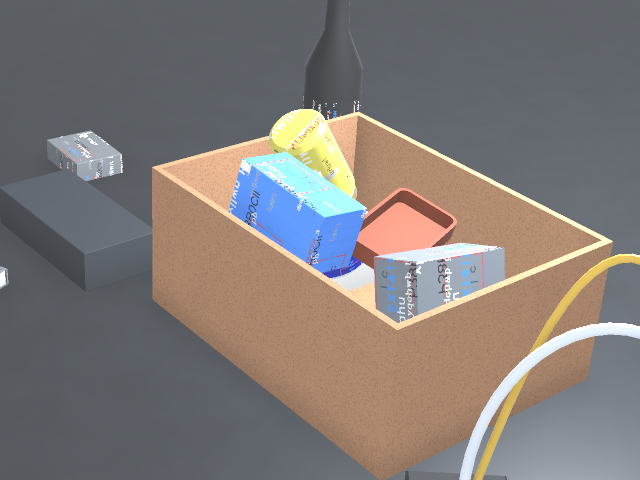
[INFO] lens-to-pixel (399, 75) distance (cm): 215
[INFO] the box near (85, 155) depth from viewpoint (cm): 173
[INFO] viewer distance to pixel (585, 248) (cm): 127
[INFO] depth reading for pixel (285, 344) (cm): 127
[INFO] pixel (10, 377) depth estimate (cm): 131
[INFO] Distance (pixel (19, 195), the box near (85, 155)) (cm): 18
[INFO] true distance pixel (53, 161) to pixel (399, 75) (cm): 66
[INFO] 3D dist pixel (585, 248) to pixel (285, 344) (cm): 32
